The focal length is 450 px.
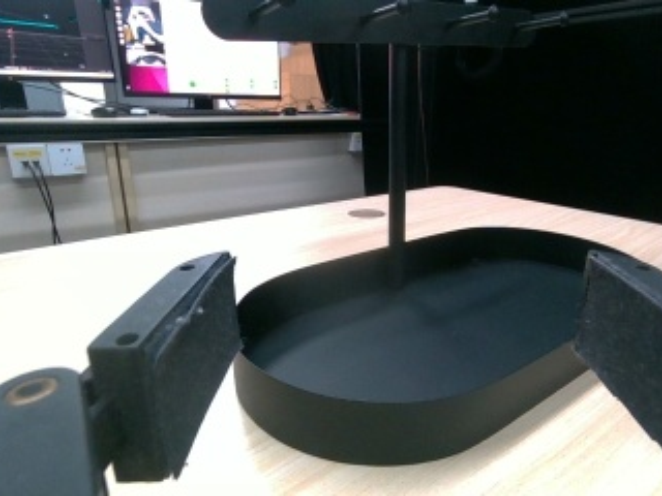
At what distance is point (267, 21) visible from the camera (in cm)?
25.3

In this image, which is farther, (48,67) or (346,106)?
(346,106)

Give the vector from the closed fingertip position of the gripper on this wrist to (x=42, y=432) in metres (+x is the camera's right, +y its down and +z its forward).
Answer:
(-0.051, 0.014, -0.058)

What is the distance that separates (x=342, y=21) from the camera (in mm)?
264

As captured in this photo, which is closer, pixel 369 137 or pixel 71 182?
pixel 71 182

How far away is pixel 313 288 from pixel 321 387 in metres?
0.09

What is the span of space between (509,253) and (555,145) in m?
0.78

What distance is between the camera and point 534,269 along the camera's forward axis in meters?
0.37

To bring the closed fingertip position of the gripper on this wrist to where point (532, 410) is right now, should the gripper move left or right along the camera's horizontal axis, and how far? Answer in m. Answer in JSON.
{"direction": "right", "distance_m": 0.077}

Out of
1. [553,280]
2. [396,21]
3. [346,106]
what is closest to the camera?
[396,21]

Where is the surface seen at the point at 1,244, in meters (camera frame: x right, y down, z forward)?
(-0.877, -0.008, 1.255)

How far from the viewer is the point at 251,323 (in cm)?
26.3

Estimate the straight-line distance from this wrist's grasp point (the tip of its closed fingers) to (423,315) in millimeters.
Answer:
194

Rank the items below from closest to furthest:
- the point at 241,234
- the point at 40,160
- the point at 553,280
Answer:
the point at 553,280
the point at 241,234
the point at 40,160

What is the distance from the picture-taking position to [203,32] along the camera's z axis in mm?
1651

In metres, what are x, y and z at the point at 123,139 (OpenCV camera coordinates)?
(-0.562, -0.296, 1.259)

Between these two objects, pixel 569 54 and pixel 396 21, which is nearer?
pixel 396 21

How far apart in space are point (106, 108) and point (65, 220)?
37.1 centimetres

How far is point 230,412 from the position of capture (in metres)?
0.22

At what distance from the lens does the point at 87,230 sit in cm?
136.3

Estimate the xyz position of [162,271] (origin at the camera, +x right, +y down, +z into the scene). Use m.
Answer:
(-0.147, 0.021, 0.404)

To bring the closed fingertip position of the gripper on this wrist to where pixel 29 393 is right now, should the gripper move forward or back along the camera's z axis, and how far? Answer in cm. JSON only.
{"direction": "back", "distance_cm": 5.0}

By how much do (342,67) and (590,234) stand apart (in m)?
1.58

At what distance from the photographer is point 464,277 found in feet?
1.17

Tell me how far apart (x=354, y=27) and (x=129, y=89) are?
1567 millimetres

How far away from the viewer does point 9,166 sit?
1222mm

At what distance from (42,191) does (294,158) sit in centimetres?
76.6
